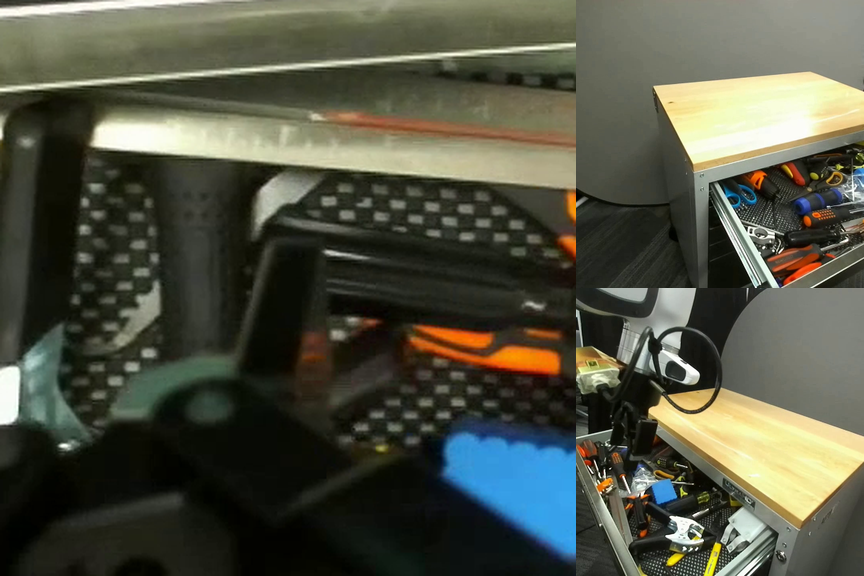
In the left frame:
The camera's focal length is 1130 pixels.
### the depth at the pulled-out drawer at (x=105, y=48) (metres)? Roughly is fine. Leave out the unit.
0.25

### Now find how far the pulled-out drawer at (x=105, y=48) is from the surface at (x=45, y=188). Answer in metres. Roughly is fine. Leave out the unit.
0.04

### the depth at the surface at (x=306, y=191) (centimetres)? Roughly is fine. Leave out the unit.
31

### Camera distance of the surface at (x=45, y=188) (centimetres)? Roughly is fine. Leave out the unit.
27

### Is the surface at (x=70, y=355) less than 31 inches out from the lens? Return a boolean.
True

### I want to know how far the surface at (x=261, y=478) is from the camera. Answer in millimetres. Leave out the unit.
104

